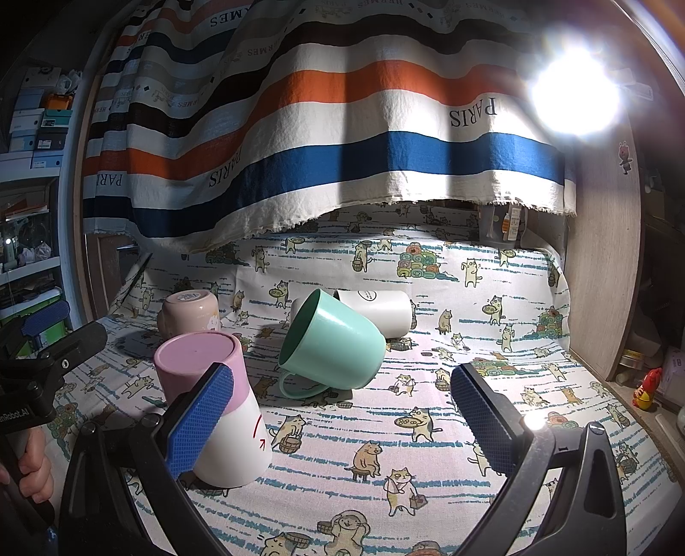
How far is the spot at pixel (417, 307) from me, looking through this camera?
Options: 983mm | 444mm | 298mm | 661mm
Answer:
444mm
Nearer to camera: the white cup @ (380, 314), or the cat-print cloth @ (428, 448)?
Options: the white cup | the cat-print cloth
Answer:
the cat-print cloth
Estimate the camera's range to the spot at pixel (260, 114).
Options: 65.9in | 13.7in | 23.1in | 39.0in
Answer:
13.7in
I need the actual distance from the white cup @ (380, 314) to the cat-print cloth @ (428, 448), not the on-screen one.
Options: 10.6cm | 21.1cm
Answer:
21.1cm
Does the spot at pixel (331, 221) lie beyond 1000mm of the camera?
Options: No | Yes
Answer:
No
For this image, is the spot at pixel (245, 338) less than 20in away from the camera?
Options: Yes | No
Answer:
Yes
